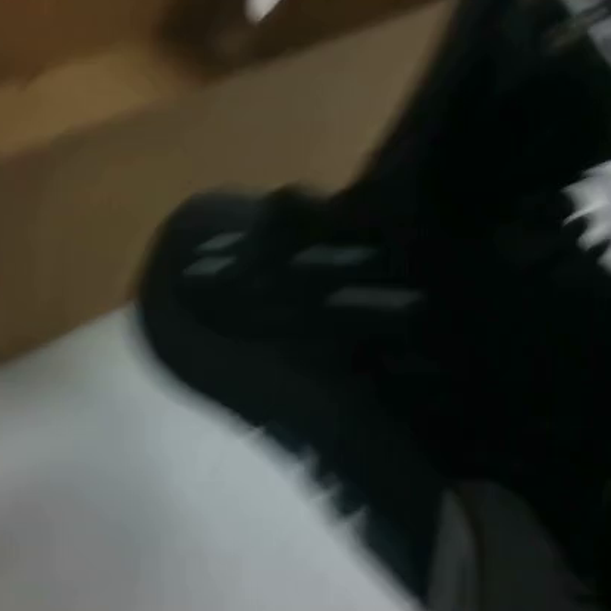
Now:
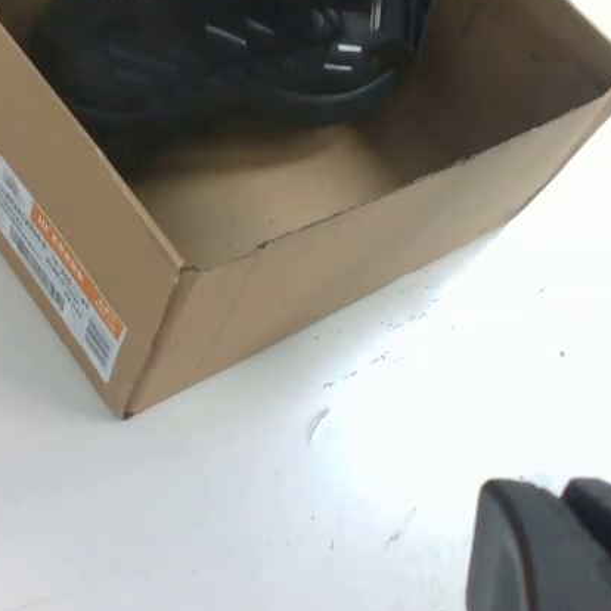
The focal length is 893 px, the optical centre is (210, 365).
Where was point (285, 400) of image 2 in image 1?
hidden
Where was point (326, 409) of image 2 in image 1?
hidden
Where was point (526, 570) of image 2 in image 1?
on the gripper
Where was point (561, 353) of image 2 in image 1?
hidden
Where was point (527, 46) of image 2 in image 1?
out of view
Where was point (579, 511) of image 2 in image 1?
on the gripper
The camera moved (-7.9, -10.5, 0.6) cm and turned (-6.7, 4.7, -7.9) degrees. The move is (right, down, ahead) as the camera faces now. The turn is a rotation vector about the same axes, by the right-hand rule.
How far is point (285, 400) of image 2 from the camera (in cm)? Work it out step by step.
Match in image 1: hidden, so can't triangulate
Estimated depth ≈ 46.8 cm
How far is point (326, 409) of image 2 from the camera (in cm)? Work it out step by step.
Match in image 1: hidden, so can't triangulate
Estimated depth ≈ 47.2 cm
